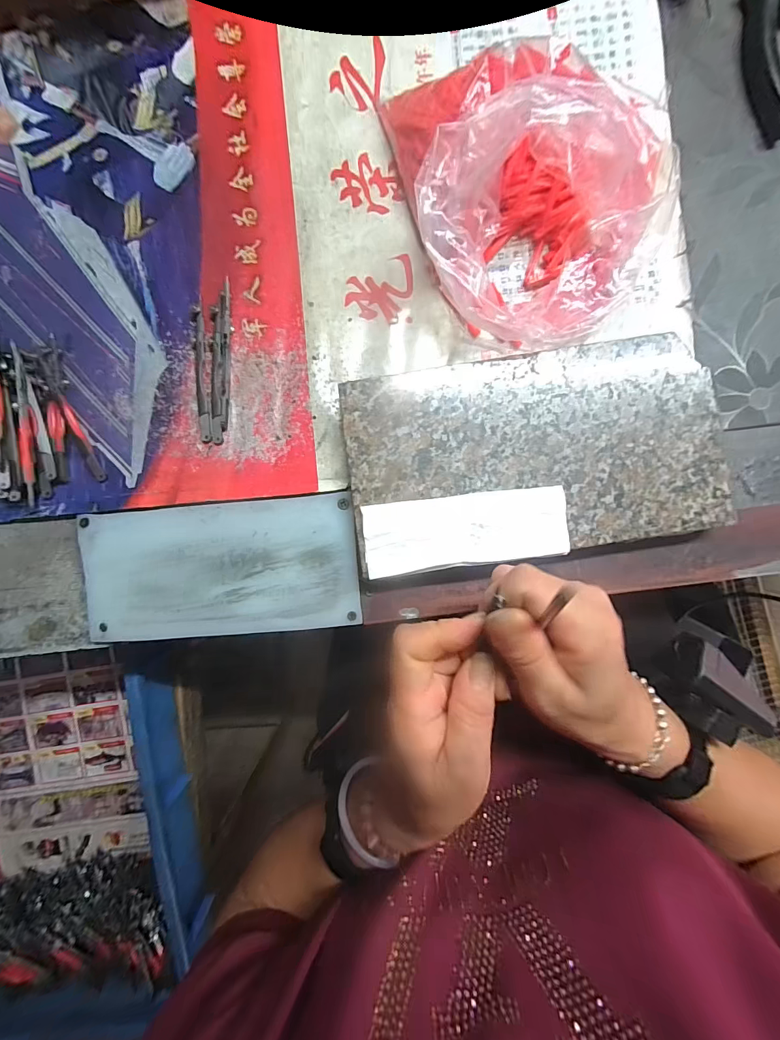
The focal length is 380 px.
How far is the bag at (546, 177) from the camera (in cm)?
24.5
